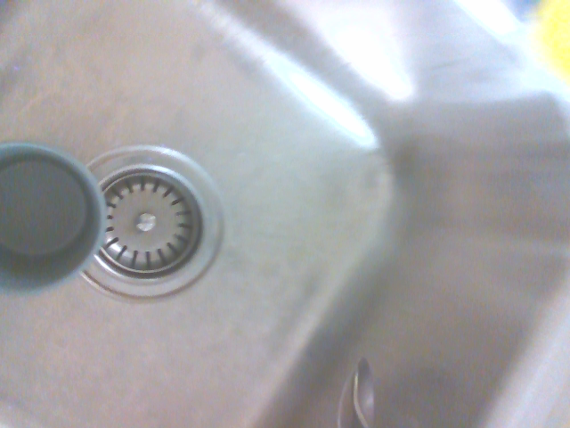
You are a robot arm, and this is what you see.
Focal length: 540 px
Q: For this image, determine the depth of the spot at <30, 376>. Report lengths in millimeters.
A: 390 millimetres.
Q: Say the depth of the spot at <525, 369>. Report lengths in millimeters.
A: Approximately 295 millimetres.
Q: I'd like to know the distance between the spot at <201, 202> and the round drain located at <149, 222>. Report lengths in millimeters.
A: Around 42 millimetres, point to point.
